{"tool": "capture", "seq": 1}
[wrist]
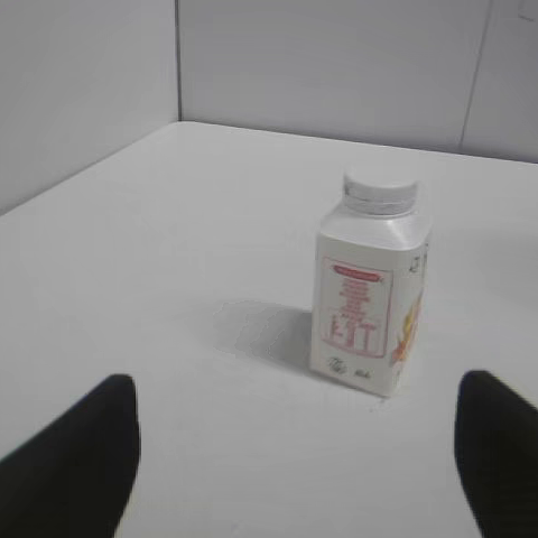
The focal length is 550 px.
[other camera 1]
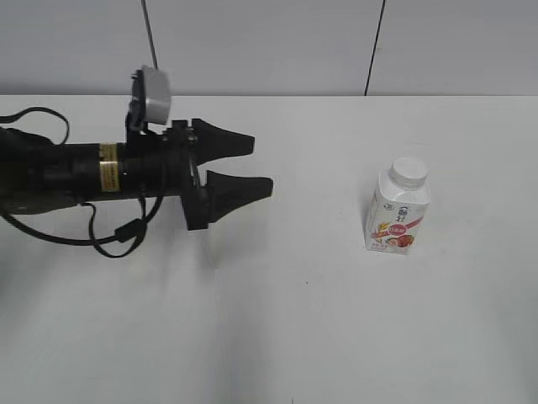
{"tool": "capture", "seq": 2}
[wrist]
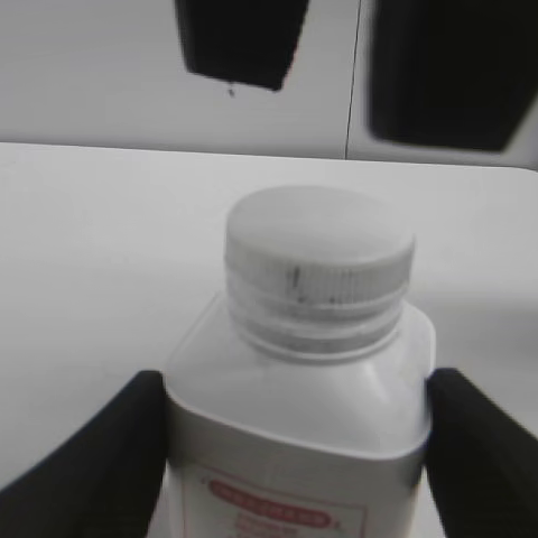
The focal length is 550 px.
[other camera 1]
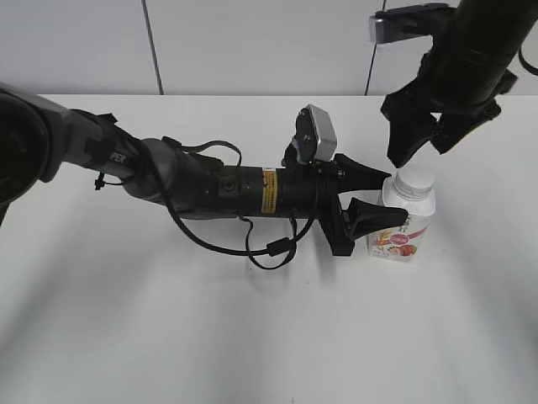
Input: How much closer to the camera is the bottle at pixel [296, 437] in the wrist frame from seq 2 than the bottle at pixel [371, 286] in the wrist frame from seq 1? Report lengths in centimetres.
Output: 24.3 cm
